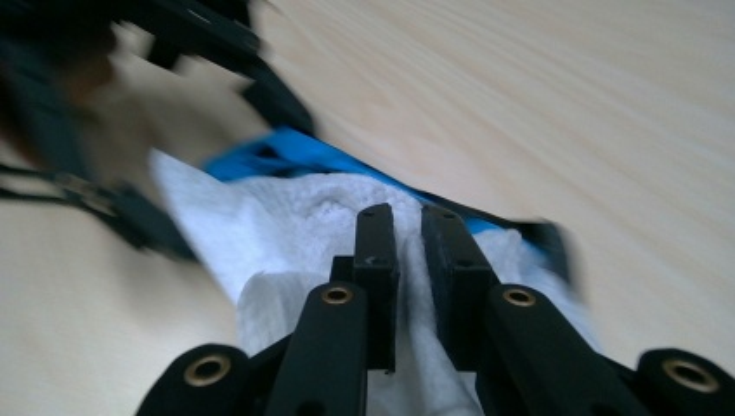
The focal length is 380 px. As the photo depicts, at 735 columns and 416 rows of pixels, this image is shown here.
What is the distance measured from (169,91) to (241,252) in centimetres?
16.4

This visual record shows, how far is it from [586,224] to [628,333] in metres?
0.048

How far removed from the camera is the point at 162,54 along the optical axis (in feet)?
0.546

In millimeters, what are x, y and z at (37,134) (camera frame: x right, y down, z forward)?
(-97, -22, 110)

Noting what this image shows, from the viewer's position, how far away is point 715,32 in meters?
0.265

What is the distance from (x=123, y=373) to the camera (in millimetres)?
127

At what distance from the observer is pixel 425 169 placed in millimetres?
184

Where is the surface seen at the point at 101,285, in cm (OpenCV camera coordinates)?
(-10.4, 3.0, 14.6)

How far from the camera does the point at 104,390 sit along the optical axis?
123mm

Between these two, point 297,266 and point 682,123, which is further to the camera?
point 682,123

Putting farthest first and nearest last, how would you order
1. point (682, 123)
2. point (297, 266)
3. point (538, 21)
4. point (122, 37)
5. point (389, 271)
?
point (538, 21), point (682, 123), point (122, 37), point (297, 266), point (389, 271)

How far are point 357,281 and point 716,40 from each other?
0.331 meters

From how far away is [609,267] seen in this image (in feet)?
0.498

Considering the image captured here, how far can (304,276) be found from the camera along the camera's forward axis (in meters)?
0.100

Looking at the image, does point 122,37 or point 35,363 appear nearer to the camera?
point 35,363

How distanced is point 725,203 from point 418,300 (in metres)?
0.177

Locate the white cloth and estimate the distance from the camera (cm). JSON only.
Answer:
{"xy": [286, 234], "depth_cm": 11.5}

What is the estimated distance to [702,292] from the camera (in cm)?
14.5
